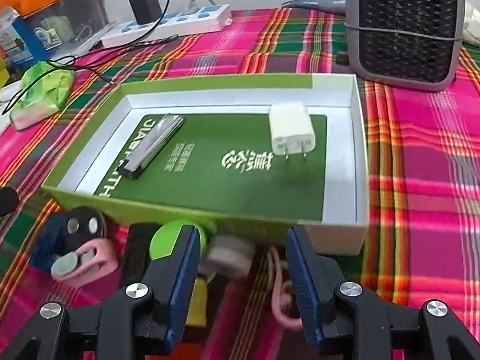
Which side of the pink clip near (97, 258), left or right as the camera sees it, would you poke so that it slides farther from the white charger near (291, 129)?
right
As a shutter curtain closes across the frame starting from the right, which is hidden last, the pink clip near (97, 258) or the grey heater near (405, 4)?
the pink clip
To tow the grey heater near (405, 4) closer to the centre of the photo, which side of it should the rope be tied to, left or right?
left
